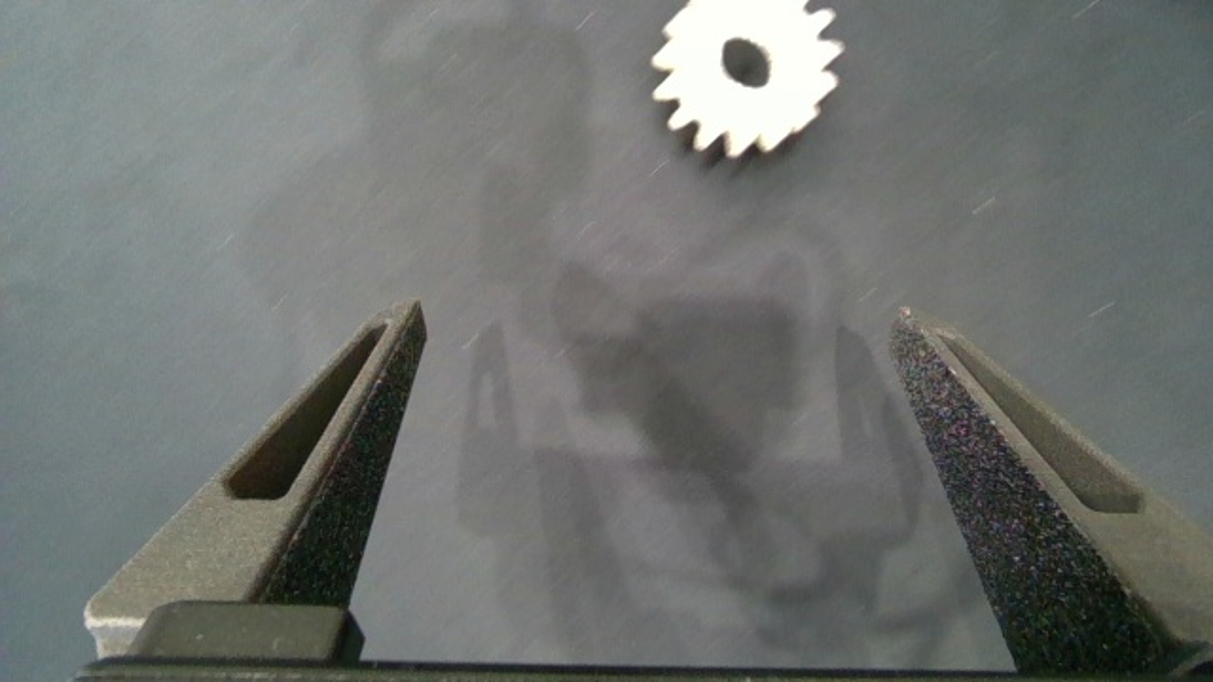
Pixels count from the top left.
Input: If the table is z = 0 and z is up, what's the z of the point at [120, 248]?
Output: 0.0 inches
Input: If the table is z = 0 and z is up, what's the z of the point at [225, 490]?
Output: 4.2 inches
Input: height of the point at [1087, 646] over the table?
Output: 4.1 inches
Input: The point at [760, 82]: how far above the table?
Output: 0.8 inches
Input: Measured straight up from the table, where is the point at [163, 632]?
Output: 4.9 inches
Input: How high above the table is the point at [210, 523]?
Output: 4.3 inches
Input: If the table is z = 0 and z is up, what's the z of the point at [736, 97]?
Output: 1.0 inches
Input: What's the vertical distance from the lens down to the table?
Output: 7.1 inches
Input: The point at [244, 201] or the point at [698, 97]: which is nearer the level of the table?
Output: The point at [244, 201]
